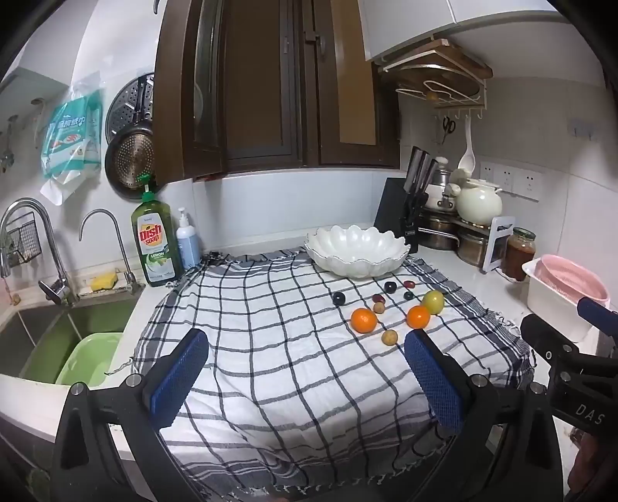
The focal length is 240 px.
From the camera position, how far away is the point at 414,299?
0.476 m

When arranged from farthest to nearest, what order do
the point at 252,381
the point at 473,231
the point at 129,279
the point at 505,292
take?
1. the point at 473,231
2. the point at 129,279
3. the point at 505,292
4. the point at 252,381

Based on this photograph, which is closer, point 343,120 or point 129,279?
point 129,279

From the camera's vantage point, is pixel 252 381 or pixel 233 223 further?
pixel 233 223

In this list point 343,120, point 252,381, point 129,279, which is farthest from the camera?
point 343,120

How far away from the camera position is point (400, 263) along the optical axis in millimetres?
546

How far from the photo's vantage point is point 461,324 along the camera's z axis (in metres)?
0.379

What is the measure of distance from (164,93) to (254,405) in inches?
20.01

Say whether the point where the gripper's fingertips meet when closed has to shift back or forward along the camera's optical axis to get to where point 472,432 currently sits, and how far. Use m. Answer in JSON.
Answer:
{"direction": "back", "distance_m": 0.090}

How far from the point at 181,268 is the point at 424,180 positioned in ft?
2.438

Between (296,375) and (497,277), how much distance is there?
2.073ft

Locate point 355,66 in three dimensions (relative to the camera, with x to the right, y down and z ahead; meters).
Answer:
(0.186, -0.749, 0.663)

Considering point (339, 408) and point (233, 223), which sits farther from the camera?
point (233, 223)

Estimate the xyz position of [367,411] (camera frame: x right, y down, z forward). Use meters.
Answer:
(0.078, 0.190, 0.254)

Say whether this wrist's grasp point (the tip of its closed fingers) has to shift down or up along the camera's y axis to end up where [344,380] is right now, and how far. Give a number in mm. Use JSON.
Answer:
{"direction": "down", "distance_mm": 129}

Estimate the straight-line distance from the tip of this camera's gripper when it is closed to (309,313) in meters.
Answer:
0.326

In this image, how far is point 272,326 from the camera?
1.374 ft

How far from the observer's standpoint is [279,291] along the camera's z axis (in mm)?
533

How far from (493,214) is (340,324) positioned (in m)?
0.551

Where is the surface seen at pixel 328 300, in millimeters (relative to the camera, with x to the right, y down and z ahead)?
(45, 79, 493)

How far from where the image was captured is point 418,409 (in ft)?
0.931

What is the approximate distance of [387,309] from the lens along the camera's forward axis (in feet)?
1.482

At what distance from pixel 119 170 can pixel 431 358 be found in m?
0.734

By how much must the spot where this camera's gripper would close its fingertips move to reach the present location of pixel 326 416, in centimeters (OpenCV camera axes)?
(2.5, 15.4, 11.7)

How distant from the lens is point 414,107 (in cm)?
70.7

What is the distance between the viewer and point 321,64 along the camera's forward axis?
613 millimetres

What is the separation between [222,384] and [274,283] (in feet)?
1.010
